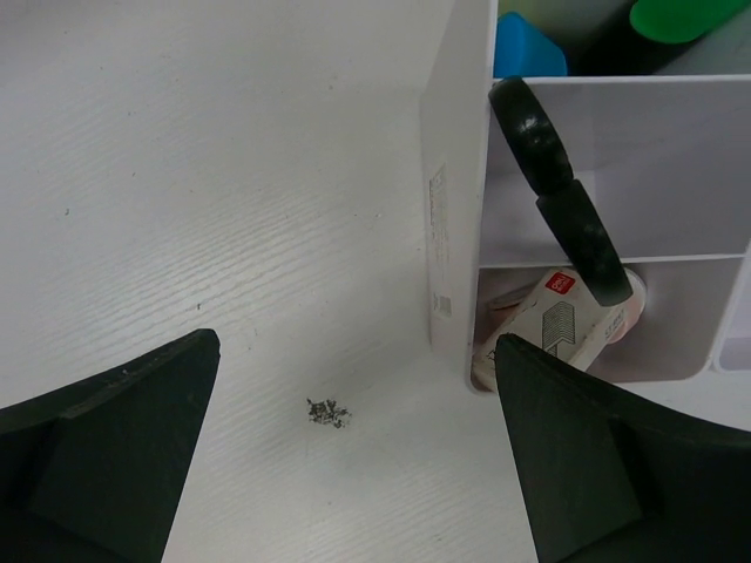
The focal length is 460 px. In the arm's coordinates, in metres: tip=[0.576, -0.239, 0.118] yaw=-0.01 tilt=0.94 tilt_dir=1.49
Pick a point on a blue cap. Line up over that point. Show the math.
Blue cap: at (525, 53)
Where the gripper would land: (344, 330)
Error right in the picture ~ 0.051 m
Error up in the picture ~ 0.089 m
Picture right, in the arm's axes = (cos(yaw), sin(yaw)) = (cos(-0.01), sin(-0.01)) = (1.000, -0.010)
Picture up, in the arm's axes = (-sin(yaw), cos(yaw)) = (0.010, 1.000)
Move = error right * picture right + error up * picture up = 0.051 * (1.000, -0.010) + 0.089 * (0.010, 1.000) = (0.052, 0.088) m
New position = tip + move = (0.576, -0.239) + (0.052, 0.088) = (0.628, -0.151) m
Distance to move = sqrt(0.052**2 + 0.088**2) = 0.102 m
Lined up to begin with (within 0.02 m)? 0.102 >= 0.02, so no
